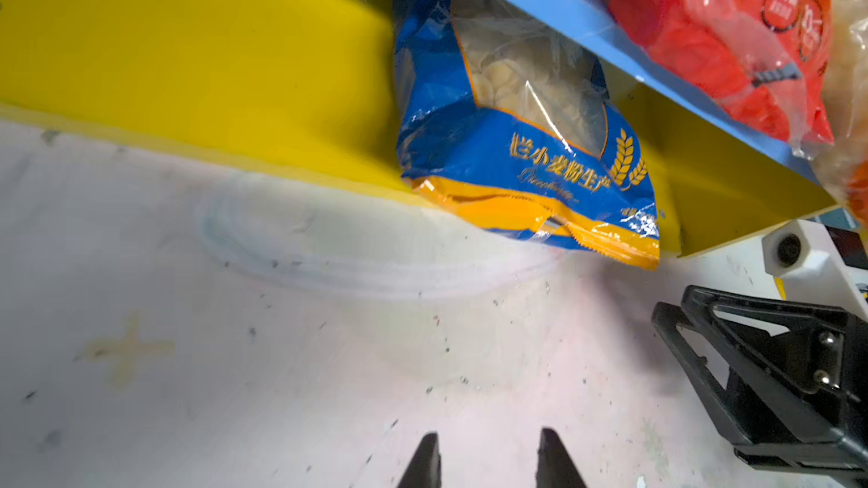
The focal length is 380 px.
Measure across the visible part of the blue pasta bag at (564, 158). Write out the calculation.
Physical size: about 18.1 cm
Edge pixels: (395, 57), (656, 213)
Size in the image = sqrt((656 - 395)^2 + (213 - 57)^2) = 304 px
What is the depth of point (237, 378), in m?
0.15
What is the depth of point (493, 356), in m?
0.23
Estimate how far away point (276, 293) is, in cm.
17.3
